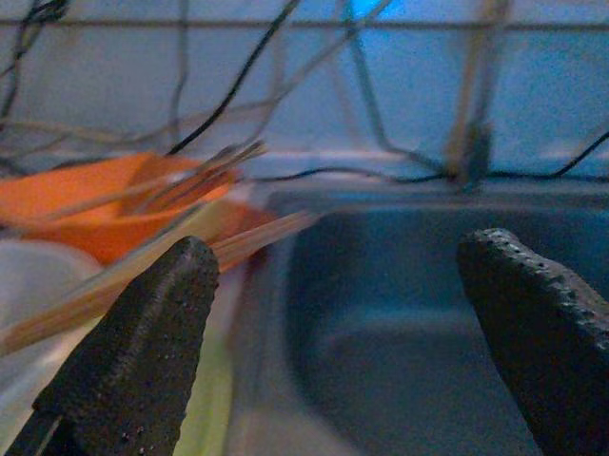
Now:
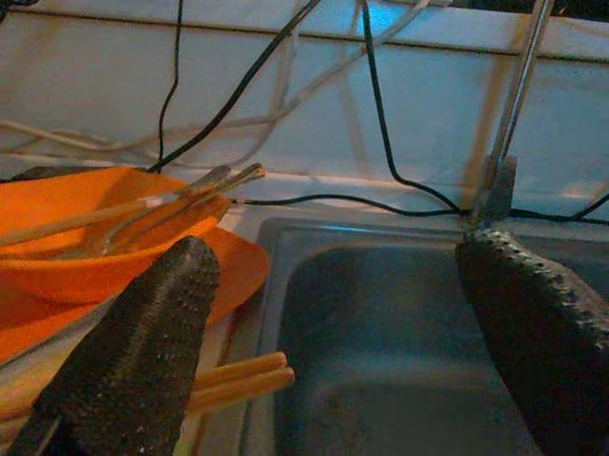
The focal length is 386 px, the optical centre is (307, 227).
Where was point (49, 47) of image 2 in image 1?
[71, 52]
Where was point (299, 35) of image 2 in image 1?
[289, 25]
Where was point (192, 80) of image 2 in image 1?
[198, 72]
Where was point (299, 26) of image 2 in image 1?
[289, 16]
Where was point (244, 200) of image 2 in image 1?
[252, 177]
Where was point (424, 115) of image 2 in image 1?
[409, 89]
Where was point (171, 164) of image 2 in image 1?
[186, 149]
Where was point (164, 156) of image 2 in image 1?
[178, 142]
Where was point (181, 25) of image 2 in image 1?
[184, 24]
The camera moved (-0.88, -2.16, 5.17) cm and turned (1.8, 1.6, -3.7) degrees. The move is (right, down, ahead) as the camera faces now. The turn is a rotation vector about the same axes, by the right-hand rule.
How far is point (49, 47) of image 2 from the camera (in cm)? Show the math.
Match in image 1: (71, 52)
Lens distortion: small
Corrected for the turn = (71, 52) rotated by (-1.8, -1.6, 3.7) degrees = (71, 48)
Shift in x = 71 − 49 = 22 px
Pixels from centre = 71 − 307 = -236 px
Depth = (focal length × move right − pixels from centre × move ahead) / shift = (386 × (-0.88) − (-236) × 5.17) / 22 = (-339.68 − (-1220.12)) / 22 = 880.44 / 22 = 40.0 cm
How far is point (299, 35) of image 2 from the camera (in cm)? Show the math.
Match in image 1: (289, 25)
Lens distortion: small
Corrected for the turn = (289, 25) rotated by (-1.8, -1.6, 3.7) degrees = (291, 39)
Shift in x = 291 − 299 = -8 px, too small to triangulate
Estimated depth ≈ 39.9 cm
